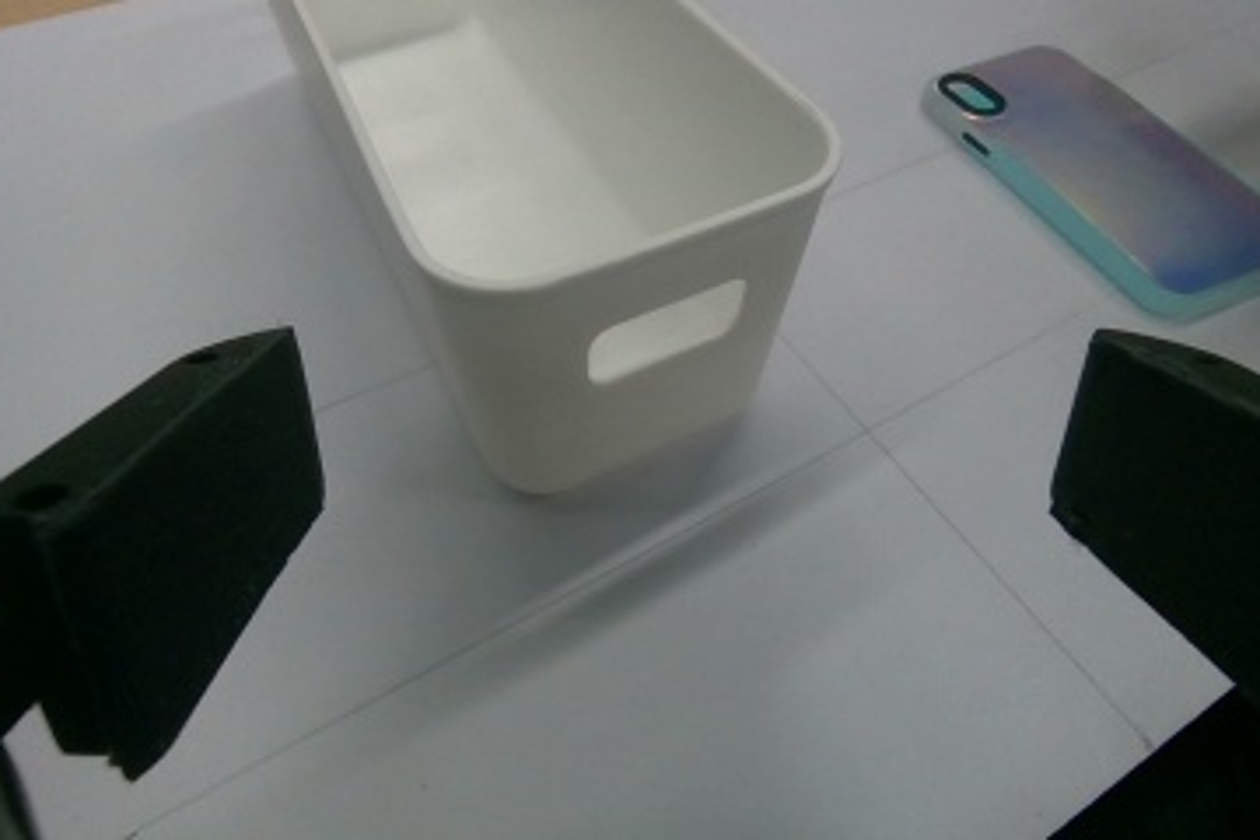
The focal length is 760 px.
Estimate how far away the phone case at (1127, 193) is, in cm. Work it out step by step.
True span ~ 14.5 cm
Edge pixels: (970, 67), (1254, 295)
Apparent span = sqrt((1254 - 970)**2 + (295 - 67)**2) = 364 px
Depth = focal length * true span / apparent span = 760 * 14.5 / 364 = 30.3 cm
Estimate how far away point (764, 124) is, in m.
0.189
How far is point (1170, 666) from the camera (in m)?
0.197
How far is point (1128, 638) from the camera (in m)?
0.201
